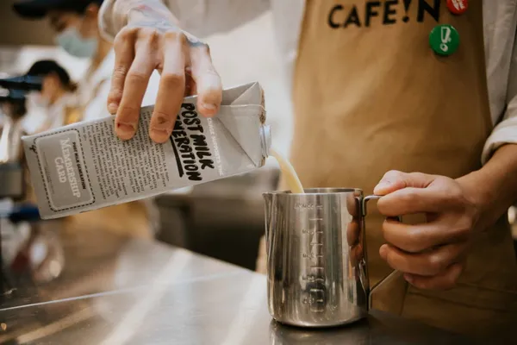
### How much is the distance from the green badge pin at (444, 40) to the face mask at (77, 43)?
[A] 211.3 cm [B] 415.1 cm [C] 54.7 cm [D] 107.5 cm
D

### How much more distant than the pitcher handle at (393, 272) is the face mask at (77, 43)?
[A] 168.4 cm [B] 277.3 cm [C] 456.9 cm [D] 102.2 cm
D

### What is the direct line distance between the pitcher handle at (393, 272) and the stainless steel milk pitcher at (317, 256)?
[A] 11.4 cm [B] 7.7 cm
B

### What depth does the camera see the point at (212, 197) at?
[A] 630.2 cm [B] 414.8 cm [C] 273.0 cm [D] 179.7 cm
D

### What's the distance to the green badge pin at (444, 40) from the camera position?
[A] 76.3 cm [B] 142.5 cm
A

